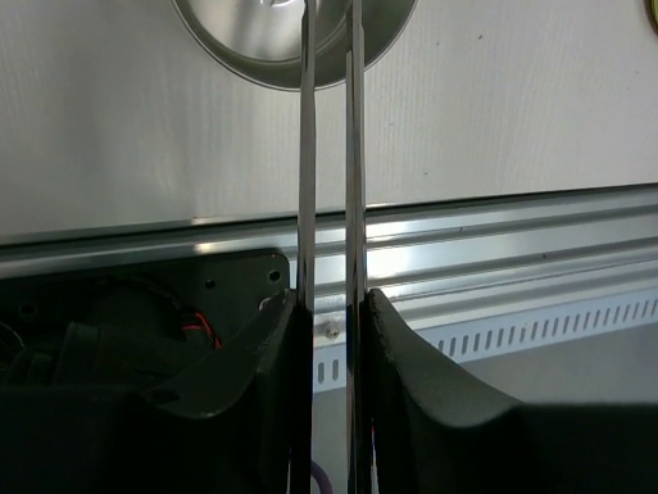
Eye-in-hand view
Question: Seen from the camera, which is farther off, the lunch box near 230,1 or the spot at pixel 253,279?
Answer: Probably the spot at pixel 253,279.

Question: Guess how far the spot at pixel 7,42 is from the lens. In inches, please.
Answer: It's roughly 9.3 in from the lens.

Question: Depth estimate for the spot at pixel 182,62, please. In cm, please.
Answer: Estimated at 26.3 cm.

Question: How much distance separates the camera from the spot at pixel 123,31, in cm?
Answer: Close to 24.8 cm.

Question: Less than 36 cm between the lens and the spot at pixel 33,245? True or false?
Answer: true

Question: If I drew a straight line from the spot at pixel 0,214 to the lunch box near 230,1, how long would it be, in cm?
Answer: Around 16.7 cm, point to point.

